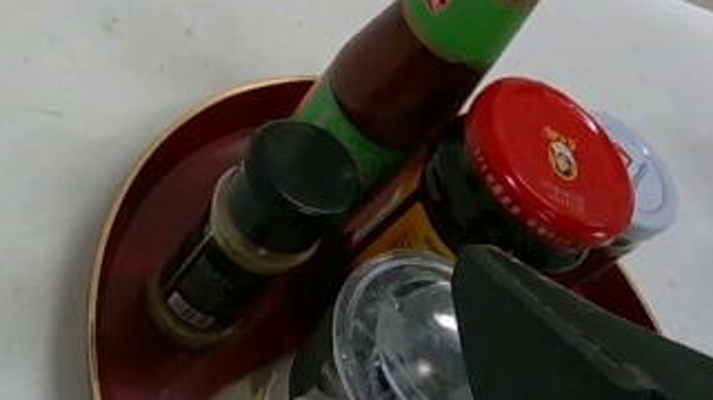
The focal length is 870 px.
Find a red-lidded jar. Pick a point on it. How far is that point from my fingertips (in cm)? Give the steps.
Where the fingertips would meet: pixel (209, 266), depth ~ 14.9 cm
Red-lidded jar: pixel (527, 178), depth ~ 27.6 cm
Forward = object depth - fingertip depth = 27.6 - 14.9 = 12.7 cm
Right of the fingertips ~ 9.7 cm
Down from the fingertips ~ -1.4 cm
Distance = sqrt(forward**2 + right**2 + down**2) = sqrt(12.7**2 + 9.7**2 + (-1.4)**2) = 16.0 cm
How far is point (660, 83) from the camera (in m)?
0.635
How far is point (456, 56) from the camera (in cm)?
30.5
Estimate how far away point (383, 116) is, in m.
0.328
